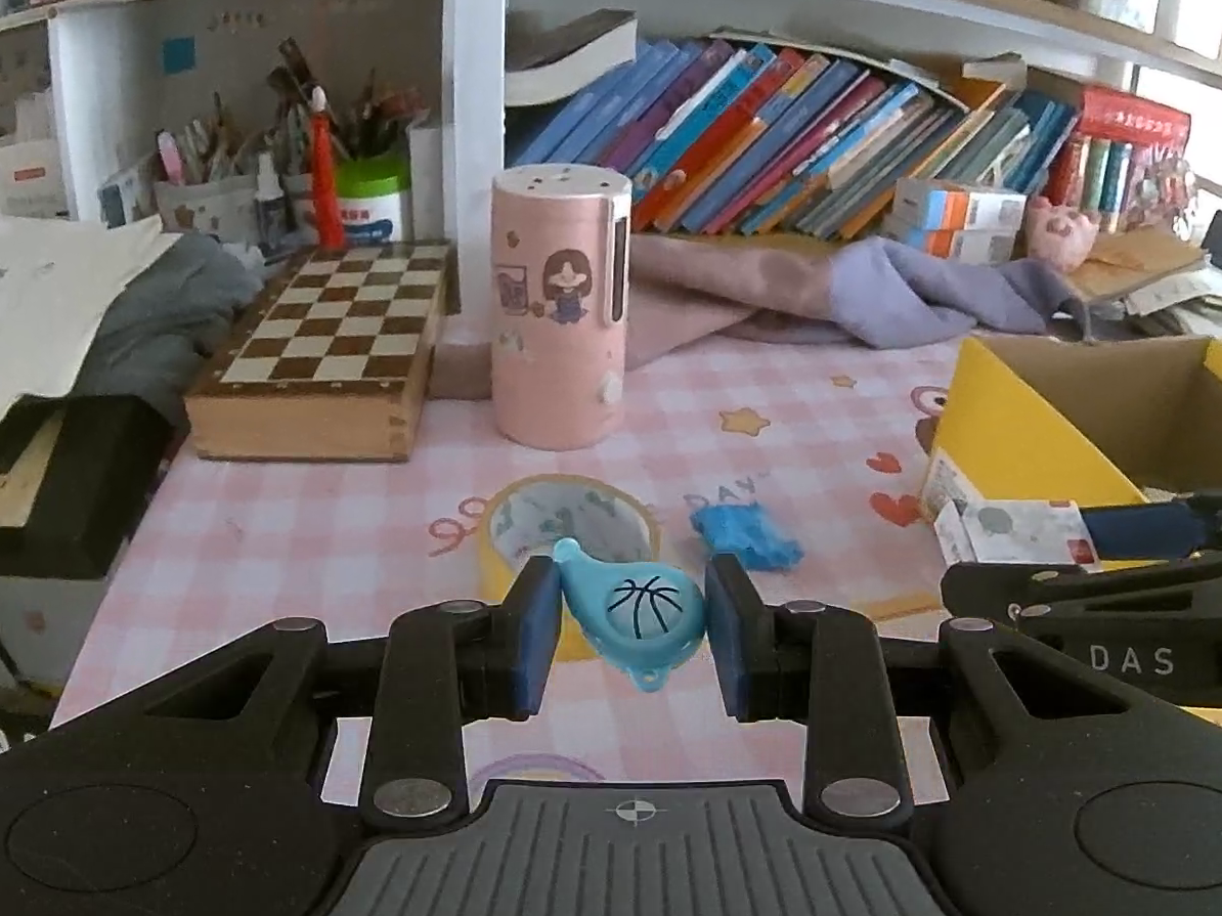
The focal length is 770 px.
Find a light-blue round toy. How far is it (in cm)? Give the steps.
Pixel: (639, 618)
Edges: (588, 640), (654, 563)
Span in the image = sqrt((654 - 588)^2 + (640 - 563)^2) = 101 px
Actual span: about 1.7 cm
Distance = focal length * actual span / span in the image = 770 * 1.7 / 101 = 13.0 cm
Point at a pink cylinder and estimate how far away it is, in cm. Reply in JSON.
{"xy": [560, 216], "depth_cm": 40.4}
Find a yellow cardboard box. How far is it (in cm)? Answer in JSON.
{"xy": [1043, 419], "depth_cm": 32.6}
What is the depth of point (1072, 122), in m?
0.729
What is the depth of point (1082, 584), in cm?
15.0
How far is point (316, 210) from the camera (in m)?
0.599
